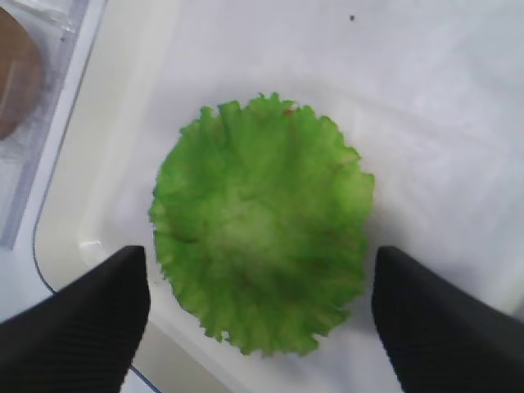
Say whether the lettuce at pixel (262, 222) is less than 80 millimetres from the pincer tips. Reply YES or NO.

YES

